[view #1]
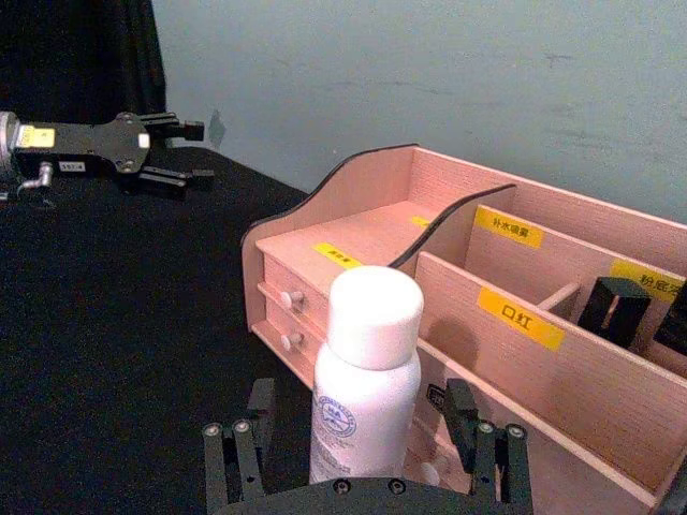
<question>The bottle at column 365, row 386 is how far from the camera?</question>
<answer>0.156 m.</answer>
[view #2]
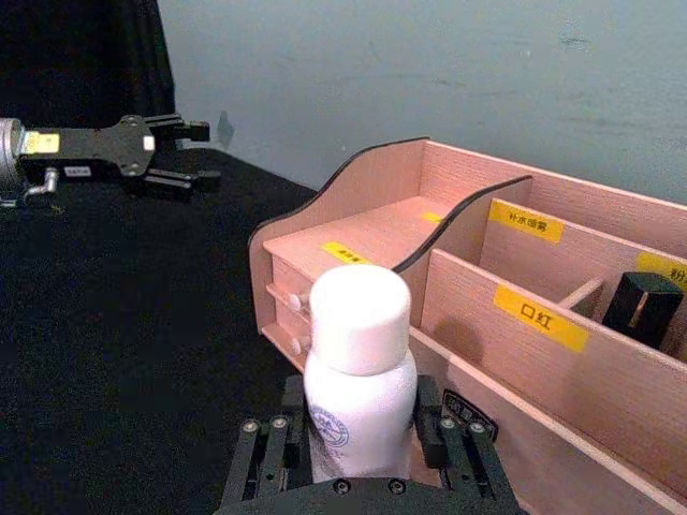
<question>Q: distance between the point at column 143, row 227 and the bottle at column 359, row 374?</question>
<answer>0.476 m.</answer>
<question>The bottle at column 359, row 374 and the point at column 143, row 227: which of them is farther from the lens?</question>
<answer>The point at column 143, row 227.</answer>
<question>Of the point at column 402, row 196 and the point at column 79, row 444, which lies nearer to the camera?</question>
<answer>The point at column 79, row 444.</answer>
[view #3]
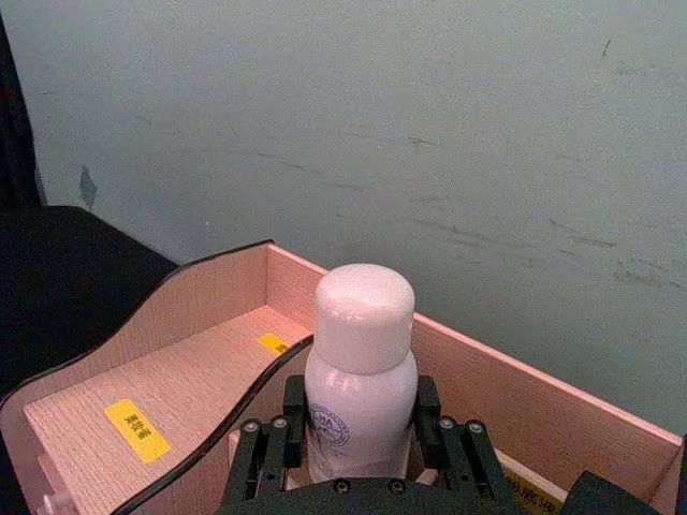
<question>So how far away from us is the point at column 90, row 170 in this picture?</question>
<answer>0.701 m.</answer>
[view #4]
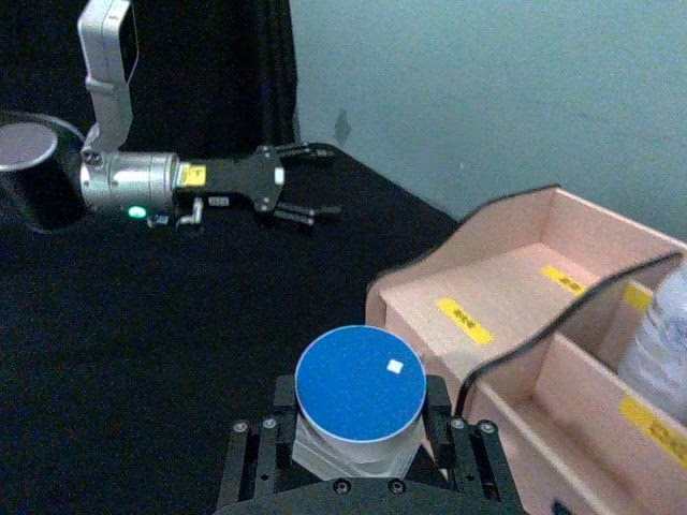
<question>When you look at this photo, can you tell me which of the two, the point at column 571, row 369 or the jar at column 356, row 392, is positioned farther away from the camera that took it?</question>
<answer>The point at column 571, row 369.</answer>
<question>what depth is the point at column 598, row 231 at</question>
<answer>0.333 m.</answer>
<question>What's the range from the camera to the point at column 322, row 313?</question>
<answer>0.437 m.</answer>
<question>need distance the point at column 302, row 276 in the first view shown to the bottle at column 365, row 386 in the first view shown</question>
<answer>0.137 m.</answer>
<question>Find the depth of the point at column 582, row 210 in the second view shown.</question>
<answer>0.292 m.</answer>
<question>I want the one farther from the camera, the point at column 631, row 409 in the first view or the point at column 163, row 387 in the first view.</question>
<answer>The point at column 163, row 387 in the first view.</answer>
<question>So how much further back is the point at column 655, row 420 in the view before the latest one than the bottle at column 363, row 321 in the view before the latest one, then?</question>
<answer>0.142 m.</answer>
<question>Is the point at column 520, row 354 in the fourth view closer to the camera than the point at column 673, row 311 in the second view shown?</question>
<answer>No.</answer>
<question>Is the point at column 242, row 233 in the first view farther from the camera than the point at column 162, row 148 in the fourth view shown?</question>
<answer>No.</answer>
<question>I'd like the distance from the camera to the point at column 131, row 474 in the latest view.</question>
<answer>0.292 m.</answer>
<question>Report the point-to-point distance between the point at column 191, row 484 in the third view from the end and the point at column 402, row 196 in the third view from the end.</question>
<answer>0.282 m.</answer>
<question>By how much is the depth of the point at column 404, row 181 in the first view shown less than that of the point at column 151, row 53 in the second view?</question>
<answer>0.487 m.</answer>
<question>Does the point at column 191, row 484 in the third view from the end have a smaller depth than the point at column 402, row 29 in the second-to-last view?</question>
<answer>Yes.</answer>
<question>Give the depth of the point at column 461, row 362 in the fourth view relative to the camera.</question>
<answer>0.267 m.</answer>
